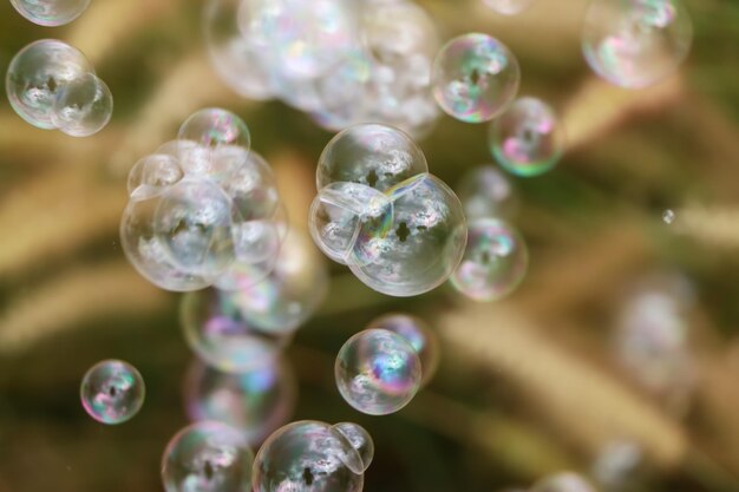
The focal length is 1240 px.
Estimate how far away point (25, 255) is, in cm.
41.5
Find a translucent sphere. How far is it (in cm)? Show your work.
Pixel: (413, 240)
Edge pixels: (374, 289), (451, 190)
Apparent size = sqrt((451 - 374)^2 + (289 - 190)^2) = 125 px
Physical size: about 3.0 cm
Distance from the camera = focal length * physical size / apparent size = 1240 * 3.0 / 125 = 29.8 cm
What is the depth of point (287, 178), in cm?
43.0
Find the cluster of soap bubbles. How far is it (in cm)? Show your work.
Pixel: (203, 208)
Edge pixels: (187, 290), (220, 109)
Apparent size = sqrt((220 - 187)^2 + (290 - 109)^2) = 184 px
Physical size: about 5.2 cm
Distance from the camera = focal length * physical size / apparent size = 1240 * 5.2 / 184 = 35.0 cm
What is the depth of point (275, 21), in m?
0.380
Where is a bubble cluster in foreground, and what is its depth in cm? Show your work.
Pixel: (58, 89)
Edge pixels: (13, 58), (106, 123)
Apparent size = sqrt((106 - 13)^2 + (123 - 58)^2) = 113 px
Physical size: about 3.1 cm
Distance from the camera = focal length * physical size / apparent size = 1240 * 3.1 / 113 = 34.0 cm
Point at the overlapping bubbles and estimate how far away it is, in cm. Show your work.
Pixel: (386, 211)
Edge pixels: (335, 136), (435, 287)
Apparent size = sqrt((435 - 335)^2 + (287 - 136)^2) = 181 px
Physical size: about 4.4 cm
Distance from the camera = focal length * physical size / apparent size = 1240 * 4.4 / 181 = 30.1 cm
